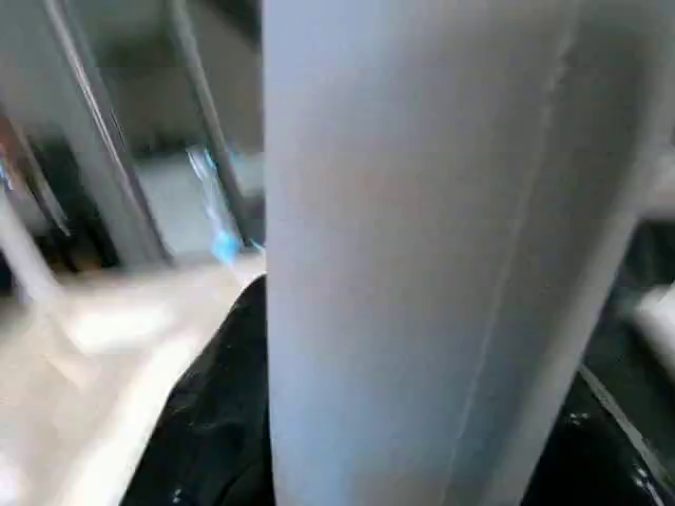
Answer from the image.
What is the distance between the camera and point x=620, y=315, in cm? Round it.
37

